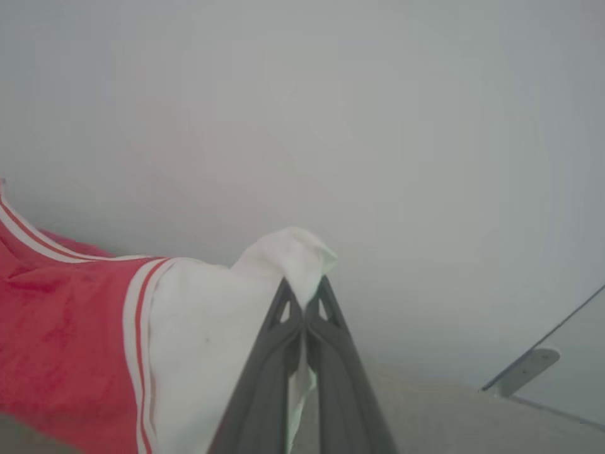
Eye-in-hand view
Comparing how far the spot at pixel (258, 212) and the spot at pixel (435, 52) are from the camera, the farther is the spot at pixel (258, 212).
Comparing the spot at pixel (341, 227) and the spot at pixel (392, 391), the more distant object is the spot at pixel (341, 227).
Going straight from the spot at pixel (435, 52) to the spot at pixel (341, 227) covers 207 mm.
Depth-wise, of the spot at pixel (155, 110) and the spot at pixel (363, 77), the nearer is the spot at pixel (363, 77).
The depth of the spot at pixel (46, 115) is 352 mm.
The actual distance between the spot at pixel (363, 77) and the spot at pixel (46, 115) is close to 365 mm.
